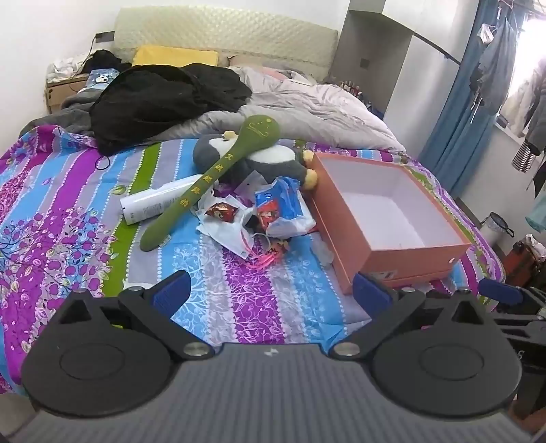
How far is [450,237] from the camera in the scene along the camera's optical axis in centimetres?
51.2

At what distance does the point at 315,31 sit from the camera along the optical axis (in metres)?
1.712

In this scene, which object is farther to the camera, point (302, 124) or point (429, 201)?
point (302, 124)

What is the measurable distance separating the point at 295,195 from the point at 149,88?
0.577 metres

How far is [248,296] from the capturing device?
407mm

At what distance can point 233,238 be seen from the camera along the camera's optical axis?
46.0 centimetres

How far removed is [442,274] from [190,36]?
208.4cm

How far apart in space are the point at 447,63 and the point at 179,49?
2.327 metres

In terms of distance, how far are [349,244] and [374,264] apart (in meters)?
0.060

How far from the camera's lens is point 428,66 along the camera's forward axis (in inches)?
64.81

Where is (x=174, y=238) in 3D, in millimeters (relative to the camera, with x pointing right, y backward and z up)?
(-193, -476, -47)

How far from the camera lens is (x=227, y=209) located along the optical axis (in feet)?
1.675

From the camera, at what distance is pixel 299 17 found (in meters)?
1.633

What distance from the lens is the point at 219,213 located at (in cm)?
51.2

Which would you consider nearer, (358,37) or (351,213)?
(351,213)

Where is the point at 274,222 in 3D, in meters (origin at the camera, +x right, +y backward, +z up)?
(0.004, -0.445, -0.013)

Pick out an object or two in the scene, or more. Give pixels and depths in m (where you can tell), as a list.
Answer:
- bed (68, 191): 0.487 m
- rumpled pale grey duvet (306, 102)
- long green plush spoon (212, 174): 0.528 m
- yellow pillow (174, 56): 1.480 m
- white tube (154, 203): 0.485 m

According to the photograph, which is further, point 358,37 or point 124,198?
point 358,37
